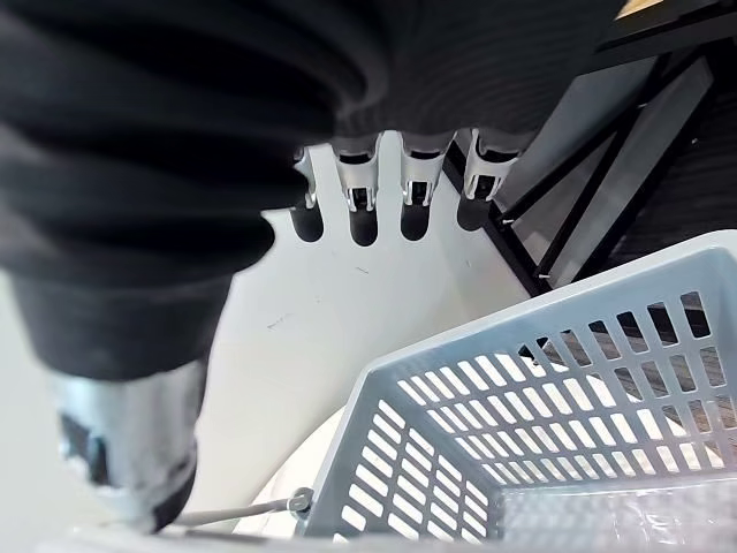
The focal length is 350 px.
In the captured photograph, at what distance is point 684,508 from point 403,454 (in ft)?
0.654

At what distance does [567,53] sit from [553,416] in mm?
267

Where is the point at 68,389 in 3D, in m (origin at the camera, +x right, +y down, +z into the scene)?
(-0.052, 0.018, 0.062)

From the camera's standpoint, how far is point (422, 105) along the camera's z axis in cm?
7.2

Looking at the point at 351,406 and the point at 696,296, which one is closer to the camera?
the point at 696,296

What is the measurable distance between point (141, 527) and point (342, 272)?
56.6 centimetres

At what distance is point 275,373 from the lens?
60.0cm

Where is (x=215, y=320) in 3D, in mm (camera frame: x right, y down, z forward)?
(-28, 6, 69)

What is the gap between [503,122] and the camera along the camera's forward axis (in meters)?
0.080

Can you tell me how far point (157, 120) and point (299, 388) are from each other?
61.1cm

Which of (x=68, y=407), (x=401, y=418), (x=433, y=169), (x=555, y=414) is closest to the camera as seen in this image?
(x=68, y=407)

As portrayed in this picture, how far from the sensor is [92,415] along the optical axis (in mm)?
64

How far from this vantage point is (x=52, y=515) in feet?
1.671

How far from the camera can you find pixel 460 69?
0.208 ft

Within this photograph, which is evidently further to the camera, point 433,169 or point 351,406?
point 351,406

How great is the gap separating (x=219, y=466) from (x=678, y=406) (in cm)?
60.2

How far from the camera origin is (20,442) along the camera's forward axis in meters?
0.492

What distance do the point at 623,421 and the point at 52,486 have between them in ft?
2.379

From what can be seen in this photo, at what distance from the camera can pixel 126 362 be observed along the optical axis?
6.1 cm

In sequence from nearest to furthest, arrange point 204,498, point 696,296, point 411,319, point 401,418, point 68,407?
point 68,407 → point 696,296 → point 401,418 → point 204,498 → point 411,319

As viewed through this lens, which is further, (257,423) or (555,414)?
(257,423)

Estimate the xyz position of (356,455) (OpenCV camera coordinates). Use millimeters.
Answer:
(-2, 122, 257)

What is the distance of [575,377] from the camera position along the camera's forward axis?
0.774 feet
